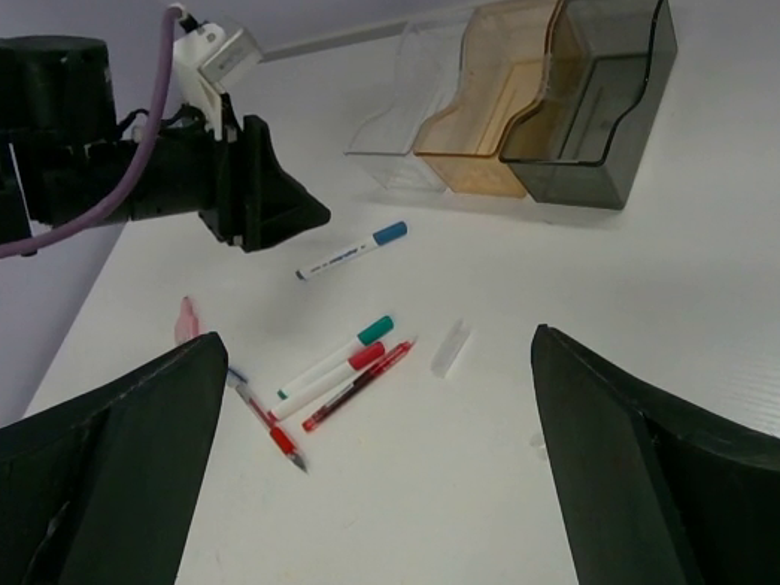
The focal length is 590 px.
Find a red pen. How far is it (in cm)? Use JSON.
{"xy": [400, 351], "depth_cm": 46.9}
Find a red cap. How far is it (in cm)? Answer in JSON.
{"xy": [363, 358], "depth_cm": 48.4}
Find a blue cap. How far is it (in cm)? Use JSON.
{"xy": [390, 233], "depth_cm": 53.4}
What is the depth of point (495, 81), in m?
0.54
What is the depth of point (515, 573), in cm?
35.2
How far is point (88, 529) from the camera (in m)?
0.08
